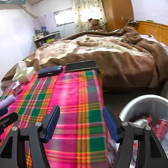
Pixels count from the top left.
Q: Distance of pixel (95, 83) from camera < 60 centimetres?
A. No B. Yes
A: B
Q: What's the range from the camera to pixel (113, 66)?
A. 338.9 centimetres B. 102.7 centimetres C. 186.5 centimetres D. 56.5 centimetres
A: D
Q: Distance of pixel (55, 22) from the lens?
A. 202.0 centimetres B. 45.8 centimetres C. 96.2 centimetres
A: A
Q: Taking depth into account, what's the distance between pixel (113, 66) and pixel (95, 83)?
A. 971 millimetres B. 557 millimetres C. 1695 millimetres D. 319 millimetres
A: D
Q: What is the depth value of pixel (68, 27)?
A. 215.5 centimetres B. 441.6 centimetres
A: A
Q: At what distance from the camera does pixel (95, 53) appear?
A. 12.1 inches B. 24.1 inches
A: B
